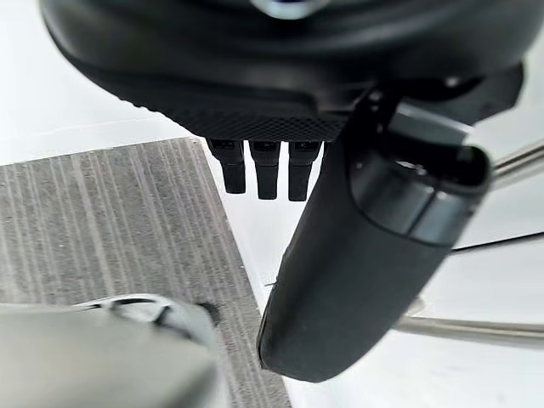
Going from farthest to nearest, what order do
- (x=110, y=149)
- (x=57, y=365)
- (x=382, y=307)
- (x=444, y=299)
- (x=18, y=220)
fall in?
(x=110, y=149)
(x=18, y=220)
(x=444, y=299)
(x=57, y=365)
(x=382, y=307)

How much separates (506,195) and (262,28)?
128 mm

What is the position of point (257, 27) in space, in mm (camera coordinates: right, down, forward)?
(-4, -29, 40)

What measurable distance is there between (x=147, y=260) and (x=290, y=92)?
64.2 centimetres

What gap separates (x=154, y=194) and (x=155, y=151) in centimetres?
11.5

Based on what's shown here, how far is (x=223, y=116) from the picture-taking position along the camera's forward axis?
64mm

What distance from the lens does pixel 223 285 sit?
0.633 m

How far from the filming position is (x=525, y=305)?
0.118 m

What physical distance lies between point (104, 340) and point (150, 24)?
0.490 feet

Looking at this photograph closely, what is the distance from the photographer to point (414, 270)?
56 mm

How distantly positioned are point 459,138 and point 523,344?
13.0 centimetres

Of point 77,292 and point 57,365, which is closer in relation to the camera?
point 57,365

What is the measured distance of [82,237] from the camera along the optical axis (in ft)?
1.844

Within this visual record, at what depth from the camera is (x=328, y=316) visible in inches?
2.65

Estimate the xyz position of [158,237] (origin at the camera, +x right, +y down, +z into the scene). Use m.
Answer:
(-0.302, 0.053, 0.611)

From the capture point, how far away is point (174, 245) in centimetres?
61.9

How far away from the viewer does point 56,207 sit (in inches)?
22.02

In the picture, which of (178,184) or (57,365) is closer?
(57,365)

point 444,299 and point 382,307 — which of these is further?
point 444,299

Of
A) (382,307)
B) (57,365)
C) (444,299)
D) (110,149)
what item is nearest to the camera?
(382,307)

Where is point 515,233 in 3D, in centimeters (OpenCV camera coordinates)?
(10.6, 0.8, 11.6)

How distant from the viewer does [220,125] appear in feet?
0.230
